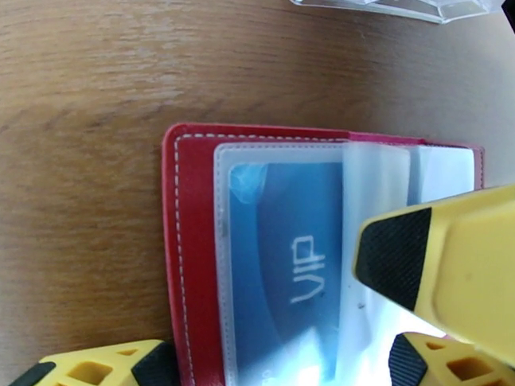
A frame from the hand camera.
Give me the in-plane correction for aiming the gripper at the red card holder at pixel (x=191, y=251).

left: 2.4 cm, then up: 3.5 cm

